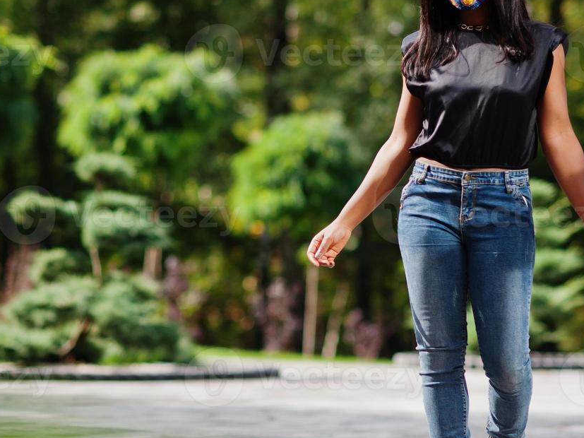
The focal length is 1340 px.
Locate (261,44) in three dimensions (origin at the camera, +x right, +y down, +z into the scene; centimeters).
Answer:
(-69, -395, 3050)

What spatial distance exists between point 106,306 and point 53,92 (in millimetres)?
17334

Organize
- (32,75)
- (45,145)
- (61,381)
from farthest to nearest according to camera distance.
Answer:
(45,145) > (32,75) > (61,381)

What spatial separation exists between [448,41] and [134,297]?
10.9m

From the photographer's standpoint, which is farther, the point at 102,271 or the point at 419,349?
the point at 102,271

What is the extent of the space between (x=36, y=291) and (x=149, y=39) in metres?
17.1

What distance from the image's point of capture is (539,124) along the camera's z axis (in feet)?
15.5

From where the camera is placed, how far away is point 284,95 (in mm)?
28636

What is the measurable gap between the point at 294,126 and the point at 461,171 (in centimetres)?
1843

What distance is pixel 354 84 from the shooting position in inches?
1082

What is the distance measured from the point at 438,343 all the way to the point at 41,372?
10177 millimetres

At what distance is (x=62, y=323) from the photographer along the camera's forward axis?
1495 centimetres

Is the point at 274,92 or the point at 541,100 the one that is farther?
the point at 274,92

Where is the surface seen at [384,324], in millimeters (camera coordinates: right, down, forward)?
(2208, 2521, 32022)

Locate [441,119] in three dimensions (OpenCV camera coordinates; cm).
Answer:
(50, -34, 455)

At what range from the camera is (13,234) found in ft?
86.6

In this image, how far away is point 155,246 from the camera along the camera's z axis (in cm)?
1506

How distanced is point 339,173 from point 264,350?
4108mm

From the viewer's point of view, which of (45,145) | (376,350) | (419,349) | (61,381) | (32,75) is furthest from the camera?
(45,145)

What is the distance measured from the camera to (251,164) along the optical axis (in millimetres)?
23224

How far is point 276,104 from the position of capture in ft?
93.6

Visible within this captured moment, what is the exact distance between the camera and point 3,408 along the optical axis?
10.3m

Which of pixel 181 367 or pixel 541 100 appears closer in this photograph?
pixel 541 100
